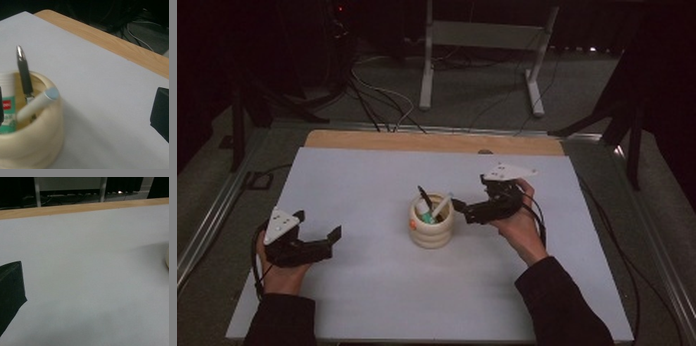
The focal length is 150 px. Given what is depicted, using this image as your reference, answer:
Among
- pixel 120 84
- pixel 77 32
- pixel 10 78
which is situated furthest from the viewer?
pixel 77 32

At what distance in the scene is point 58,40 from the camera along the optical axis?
0.396 metres

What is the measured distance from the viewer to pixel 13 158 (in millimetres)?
134

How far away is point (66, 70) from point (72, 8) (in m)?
1.406

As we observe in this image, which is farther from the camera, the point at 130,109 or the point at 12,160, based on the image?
the point at 130,109

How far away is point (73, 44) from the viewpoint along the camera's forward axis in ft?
1.276

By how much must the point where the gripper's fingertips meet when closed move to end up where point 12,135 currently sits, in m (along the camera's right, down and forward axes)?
(-0.053, 0.037, 0.010)

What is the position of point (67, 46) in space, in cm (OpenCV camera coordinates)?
(-4.4, -9.4, 38.0)

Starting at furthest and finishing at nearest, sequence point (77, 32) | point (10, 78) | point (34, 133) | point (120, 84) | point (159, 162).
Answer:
1. point (77, 32)
2. point (120, 84)
3. point (159, 162)
4. point (10, 78)
5. point (34, 133)

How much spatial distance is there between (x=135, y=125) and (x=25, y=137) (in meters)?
0.178

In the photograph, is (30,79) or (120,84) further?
(120,84)

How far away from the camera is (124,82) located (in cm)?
30.8

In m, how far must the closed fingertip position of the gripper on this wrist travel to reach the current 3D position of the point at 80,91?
0.172

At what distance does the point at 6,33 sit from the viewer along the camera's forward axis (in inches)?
16.21

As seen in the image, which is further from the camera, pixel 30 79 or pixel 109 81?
pixel 109 81

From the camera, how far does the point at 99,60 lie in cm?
34.8

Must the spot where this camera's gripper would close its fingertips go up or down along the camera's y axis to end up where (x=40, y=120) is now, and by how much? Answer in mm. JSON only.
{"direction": "down", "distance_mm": 26}

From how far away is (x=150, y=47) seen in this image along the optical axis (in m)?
1.532

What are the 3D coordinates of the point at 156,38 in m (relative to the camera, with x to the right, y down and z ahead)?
(0.705, -0.459, 1.639)

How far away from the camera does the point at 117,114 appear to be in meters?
0.259

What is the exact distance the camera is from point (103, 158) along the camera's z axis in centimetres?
21.1

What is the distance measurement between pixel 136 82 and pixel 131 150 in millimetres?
135

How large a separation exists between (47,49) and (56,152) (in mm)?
254

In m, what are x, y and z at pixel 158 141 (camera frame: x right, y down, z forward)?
(0.103, 0.081, 0.235)

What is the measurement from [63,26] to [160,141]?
0.407 m

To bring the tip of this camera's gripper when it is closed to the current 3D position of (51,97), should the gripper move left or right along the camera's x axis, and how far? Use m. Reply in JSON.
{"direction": "left", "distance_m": 0.018}

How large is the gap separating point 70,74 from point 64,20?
0.946ft
